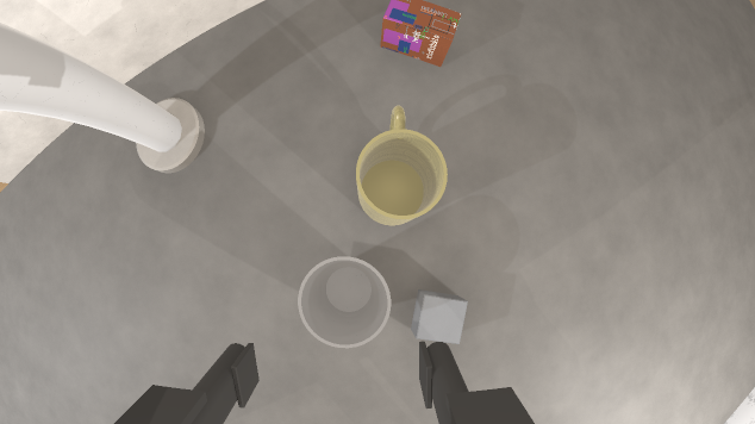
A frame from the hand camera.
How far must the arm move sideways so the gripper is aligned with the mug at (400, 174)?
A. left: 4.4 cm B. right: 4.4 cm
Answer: B.
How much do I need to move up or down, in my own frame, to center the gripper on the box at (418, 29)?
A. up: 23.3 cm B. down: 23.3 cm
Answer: A.
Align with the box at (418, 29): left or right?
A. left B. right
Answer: B.
